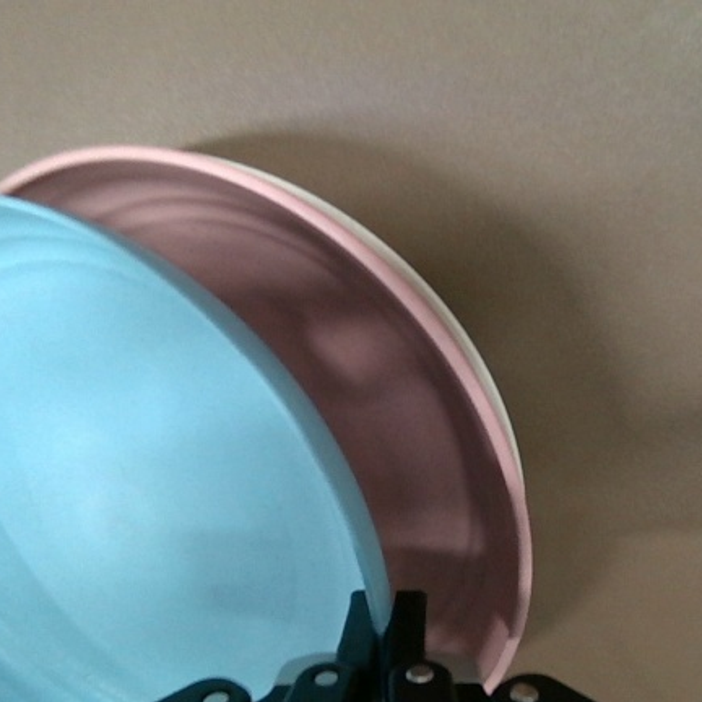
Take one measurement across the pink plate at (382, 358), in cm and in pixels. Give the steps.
Actual span ≈ 14.8 cm
Edge pixels: (126, 147), (530, 576)
Apparent span = √((530 − 126)² + (576 − 147)²) = 589 px
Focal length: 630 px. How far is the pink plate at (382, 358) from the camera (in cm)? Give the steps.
Distance = focal length × actual span / apparent span = 630 × 14.8 / 589 = 15.8 cm
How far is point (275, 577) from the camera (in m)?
0.172
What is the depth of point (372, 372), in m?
0.171
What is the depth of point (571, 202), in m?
0.161
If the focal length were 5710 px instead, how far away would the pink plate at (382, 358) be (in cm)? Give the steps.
Distance = focal length × actual span / apparent span = 5710 × 14.8 / 589 = 143.5 cm
